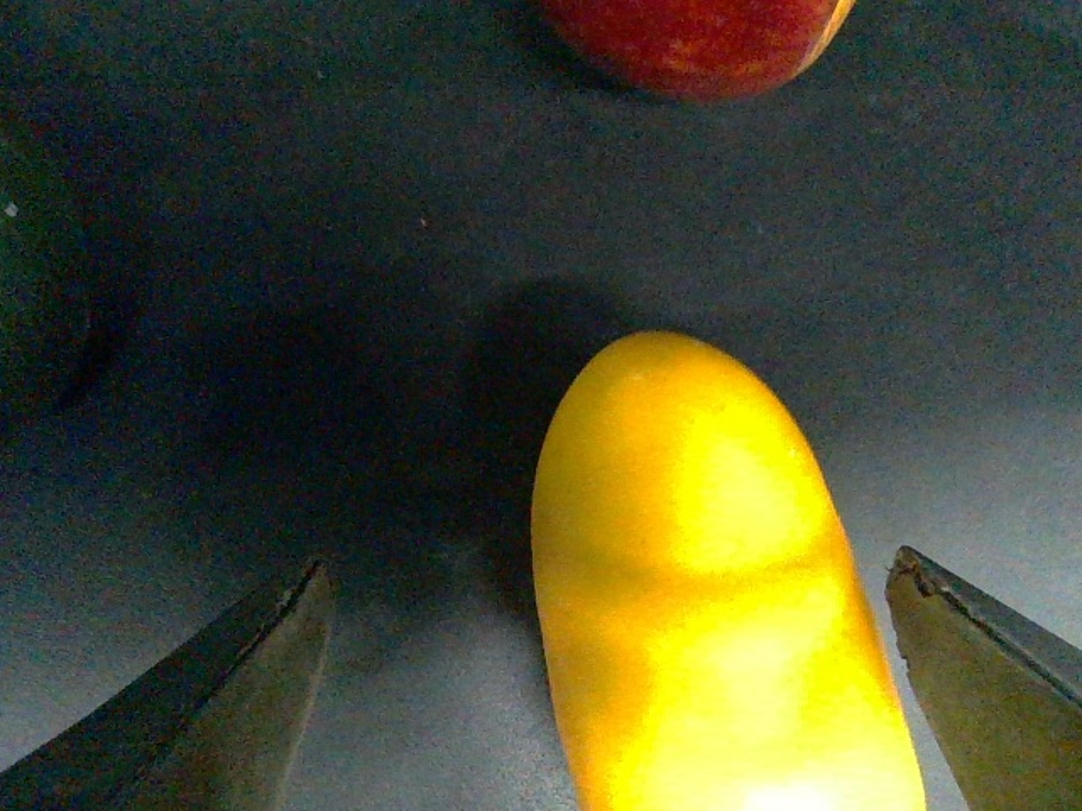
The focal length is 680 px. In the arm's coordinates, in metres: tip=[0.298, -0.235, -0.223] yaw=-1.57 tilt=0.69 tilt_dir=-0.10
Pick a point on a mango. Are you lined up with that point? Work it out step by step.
Mango: pixel (710, 592)
Going straight down, the gripper lands at: (591, 563)
Offset right in the image ≈ 0.016 m
Offset up in the image ≈ -0.003 m
Image right, in the arm's axes = (cos(yaw), sin(yaw)) = (cos(-1.57), sin(-1.57)) = (0.001, -1.000)
Image up, in the arm's axes = (-sin(yaw), cos(yaw)) = (1.000, 0.001)
Move = offset right * image right + offset up * image up = 0.016 * (0.001, -1.000) + (-0.003) * (1.000, 0.001) = (-0.003, -0.016) m
Target = tip + move = (0.298, -0.235) + (-0.003, -0.016) = (0.295, -0.251) m
Length of the move = sqrt((-0.003)^2 + (-0.016)^2) = 0.016 m
Lined up (within 0.02 m)? 0.016 < 0.02, so yes
